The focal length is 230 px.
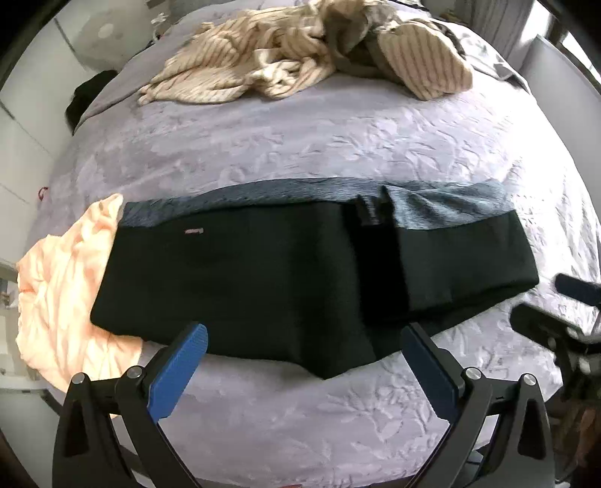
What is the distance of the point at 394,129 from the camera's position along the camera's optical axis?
11.72 inches

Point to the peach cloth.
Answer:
[64,285]

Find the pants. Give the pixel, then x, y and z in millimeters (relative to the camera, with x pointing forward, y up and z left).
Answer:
(263, 278), at (236, -23, 40)

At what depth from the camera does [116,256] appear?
25.0 centimetres

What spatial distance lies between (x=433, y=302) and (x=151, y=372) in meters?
0.219

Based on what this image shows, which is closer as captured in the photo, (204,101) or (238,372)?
(238,372)

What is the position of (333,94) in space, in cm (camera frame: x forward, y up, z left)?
(33.6, 28.7, -5.5)

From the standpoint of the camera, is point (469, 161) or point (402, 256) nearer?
point (402, 256)

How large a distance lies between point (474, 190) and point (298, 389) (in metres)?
0.322

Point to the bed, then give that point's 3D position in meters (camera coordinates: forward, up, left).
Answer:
(301, 150), at (0.296, 0.145, 0.002)

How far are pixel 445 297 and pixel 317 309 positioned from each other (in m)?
0.129

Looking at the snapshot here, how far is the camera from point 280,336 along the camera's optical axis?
0.706ft

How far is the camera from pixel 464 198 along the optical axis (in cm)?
22.6

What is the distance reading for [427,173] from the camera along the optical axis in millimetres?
270

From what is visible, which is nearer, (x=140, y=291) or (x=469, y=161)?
(x=140, y=291)

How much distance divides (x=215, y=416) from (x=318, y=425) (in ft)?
0.383

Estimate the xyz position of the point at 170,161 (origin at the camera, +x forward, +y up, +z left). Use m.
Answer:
(0.306, 0.152, 0.213)

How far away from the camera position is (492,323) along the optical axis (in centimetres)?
19.9

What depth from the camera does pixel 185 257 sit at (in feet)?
0.800

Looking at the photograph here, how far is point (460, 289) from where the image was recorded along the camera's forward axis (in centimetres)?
19.3
